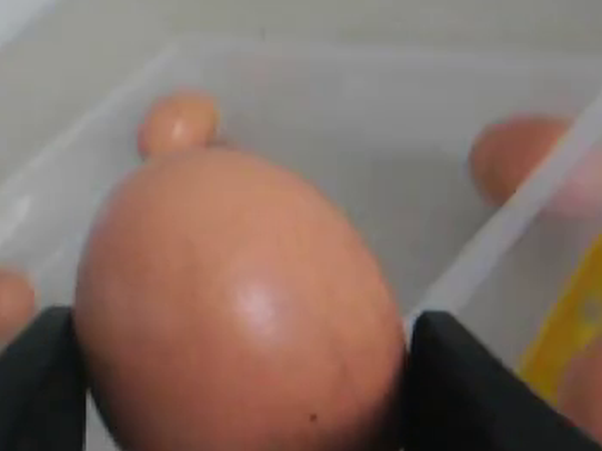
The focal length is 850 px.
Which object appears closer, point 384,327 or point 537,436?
point 537,436

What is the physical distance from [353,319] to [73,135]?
0.412m

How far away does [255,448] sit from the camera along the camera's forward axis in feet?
0.325

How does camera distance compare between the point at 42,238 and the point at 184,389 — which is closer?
the point at 184,389

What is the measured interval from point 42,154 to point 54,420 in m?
0.405

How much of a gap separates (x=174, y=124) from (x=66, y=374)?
38.6 cm

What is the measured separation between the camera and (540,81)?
32.8 centimetres

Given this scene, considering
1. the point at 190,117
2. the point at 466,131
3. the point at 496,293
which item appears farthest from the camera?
the point at 190,117

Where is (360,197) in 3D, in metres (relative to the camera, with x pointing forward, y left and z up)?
(0.421, -0.029, 0.014)

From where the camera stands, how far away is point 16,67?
85.8 cm

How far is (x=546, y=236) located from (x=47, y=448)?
21.0 cm

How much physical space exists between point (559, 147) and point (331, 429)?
211 mm

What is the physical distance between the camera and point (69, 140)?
0.486 meters

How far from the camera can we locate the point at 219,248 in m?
0.101

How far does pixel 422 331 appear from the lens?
11.3 centimetres

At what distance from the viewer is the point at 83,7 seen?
896 mm

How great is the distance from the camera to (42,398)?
0.095 m

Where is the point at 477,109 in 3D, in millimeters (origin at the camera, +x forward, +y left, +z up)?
(374, -77, 51)

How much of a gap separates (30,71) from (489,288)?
67.3cm

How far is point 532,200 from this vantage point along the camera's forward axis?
0.903ft

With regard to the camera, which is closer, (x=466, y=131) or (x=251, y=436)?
(x=251, y=436)

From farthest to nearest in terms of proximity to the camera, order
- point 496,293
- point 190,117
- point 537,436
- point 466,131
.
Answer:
point 190,117
point 466,131
point 496,293
point 537,436

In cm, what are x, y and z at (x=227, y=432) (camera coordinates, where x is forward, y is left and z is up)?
(9.8, 0.8, -2.3)
